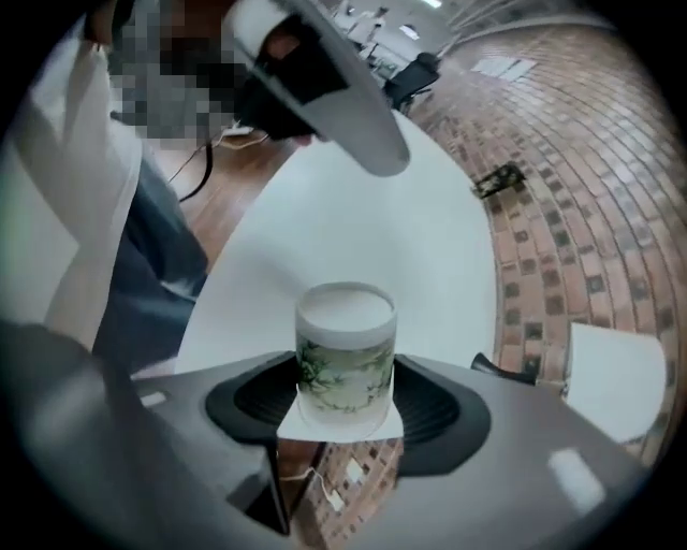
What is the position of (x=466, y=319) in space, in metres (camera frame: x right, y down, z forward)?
(0.254, 0.098, 0.286)

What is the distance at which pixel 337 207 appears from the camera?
0.20 m

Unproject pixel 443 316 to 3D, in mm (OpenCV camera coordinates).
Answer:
(173, 76, 253)

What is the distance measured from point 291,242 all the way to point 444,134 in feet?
5.32

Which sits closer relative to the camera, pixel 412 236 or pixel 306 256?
pixel 306 256

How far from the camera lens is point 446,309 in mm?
259

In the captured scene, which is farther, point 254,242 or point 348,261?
point 348,261

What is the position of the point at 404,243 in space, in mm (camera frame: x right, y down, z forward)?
(93, -46, 243)

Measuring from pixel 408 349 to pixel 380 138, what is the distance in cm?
23.6

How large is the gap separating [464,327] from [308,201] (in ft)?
1.19

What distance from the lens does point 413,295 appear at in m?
0.23

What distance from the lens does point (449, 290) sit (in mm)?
273

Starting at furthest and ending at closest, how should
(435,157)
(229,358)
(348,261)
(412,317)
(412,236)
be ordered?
(435,157) > (412,236) > (412,317) > (348,261) > (229,358)

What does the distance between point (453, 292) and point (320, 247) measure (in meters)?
0.27

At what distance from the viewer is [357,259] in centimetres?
20.0

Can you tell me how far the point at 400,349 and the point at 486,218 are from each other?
25.22 inches

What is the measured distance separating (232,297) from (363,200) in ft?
0.68

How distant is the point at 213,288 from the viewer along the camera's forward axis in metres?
0.13

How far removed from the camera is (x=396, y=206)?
25.5 cm

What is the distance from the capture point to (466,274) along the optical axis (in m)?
0.32

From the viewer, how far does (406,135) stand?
0.36 metres

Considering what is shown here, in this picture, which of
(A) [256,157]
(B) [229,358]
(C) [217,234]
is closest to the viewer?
(B) [229,358]

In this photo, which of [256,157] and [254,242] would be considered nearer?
[254,242]
